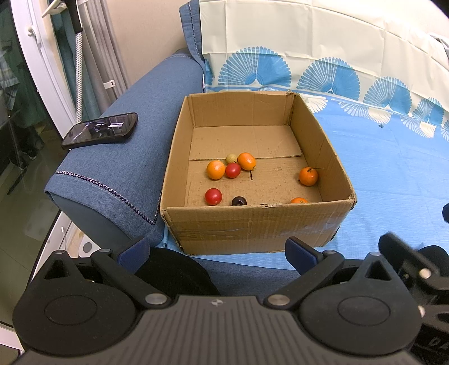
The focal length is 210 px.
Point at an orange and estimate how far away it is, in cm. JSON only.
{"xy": [308, 176], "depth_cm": 38.2}
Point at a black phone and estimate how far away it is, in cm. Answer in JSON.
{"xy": [100, 130], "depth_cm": 33.4}
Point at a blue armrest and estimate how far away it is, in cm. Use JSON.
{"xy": [118, 168], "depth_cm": 30.5}
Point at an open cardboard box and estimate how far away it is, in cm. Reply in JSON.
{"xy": [252, 225], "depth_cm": 28.8}
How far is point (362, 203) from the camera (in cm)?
38.8
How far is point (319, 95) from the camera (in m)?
0.674
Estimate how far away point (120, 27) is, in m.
0.725
